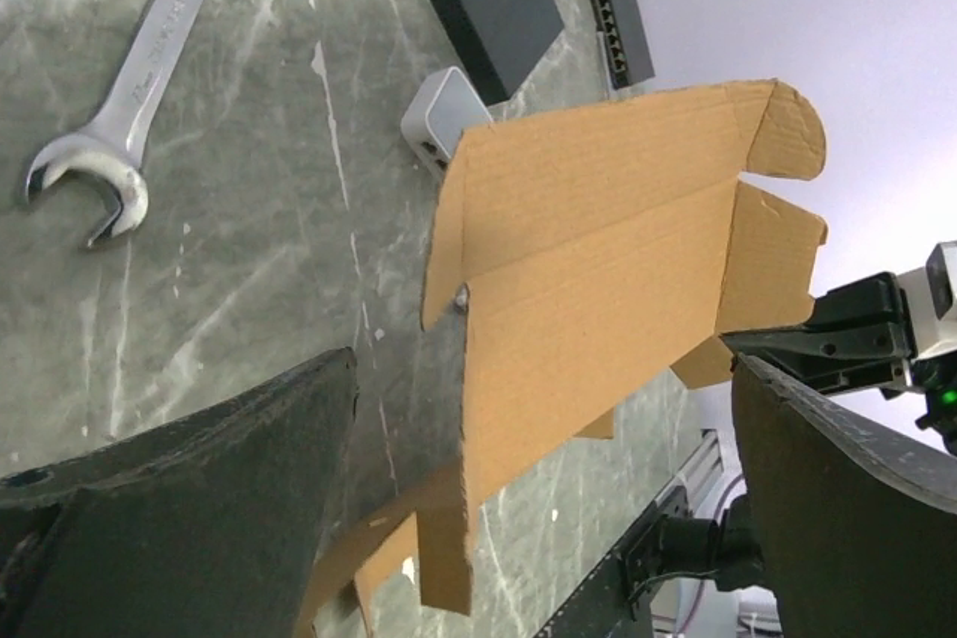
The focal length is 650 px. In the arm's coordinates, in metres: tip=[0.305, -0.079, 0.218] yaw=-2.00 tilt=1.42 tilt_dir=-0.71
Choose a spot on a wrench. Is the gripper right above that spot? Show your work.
Wrench: pixel (96, 151)
Spot straight below the gripper: (81, 425)
Gap right in the picture ~ -0.027 m (measured in the arm's xy plane; from this camera angle, the point appears right of the landing spot)
Gap up in the picture ~ 0.104 m
Picture right, in the arm's axes = (cos(yaw), sin(yaw)) = (cos(-2.00), sin(-2.00)) = (-0.416, -0.909)
Picture up, in the arm's axes = (-sin(yaw), cos(yaw)) = (0.909, -0.416)
Move = gap right * picture right + gap up * picture up = -0.027 * (-0.416, -0.909) + 0.104 * (0.909, -0.416) = (0.106, -0.019) m
Target = tip + move = (0.305, -0.079) + (0.106, -0.019) = (0.411, -0.098) m
Length of the move = sqrt(0.106**2 + (-0.019)**2) = 0.108 m
Lined up (within 0.02 m)? 0.108 >= 0.02, so no
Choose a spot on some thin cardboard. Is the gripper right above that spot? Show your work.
Thin cardboard: pixel (623, 254)
Spot straight below the gripper: (81, 425)
Gap right in the picture ~ 0.094 m
Gap up in the picture ~ 0.069 m
Picture right, in the arm's axes = (cos(yaw), sin(yaw)) = (cos(-2.00), sin(-2.00)) = (-0.416, -0.909)
Picture up, in the arm's axes = (-sin(yaw), cos(yaw)) = (0.909, -0.416)
Move = gap right * picture right + gap up * picture up = 0.094 * (-0.416, -0.909) + 0.069 * (0.909, -0.416) = (0.024, -0.114) m
Target = tip + move = (0.305, -0.079) + (0.024, -0.114) = (0.329, -0.193) m
Length of the move = sqrt(0.024**2 + (-0.114)**2) = 0.116 m
Lined up (within 0.02 m)? 0.116 >= 0.02, so no
